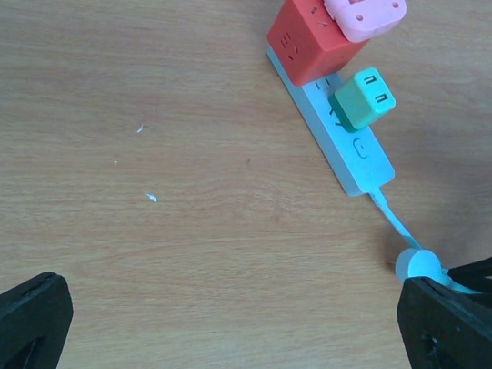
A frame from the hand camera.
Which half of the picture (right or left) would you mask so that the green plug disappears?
Right
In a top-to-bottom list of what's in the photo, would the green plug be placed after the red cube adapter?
Yes
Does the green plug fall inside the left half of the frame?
No
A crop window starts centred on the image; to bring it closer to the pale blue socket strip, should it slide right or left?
Right
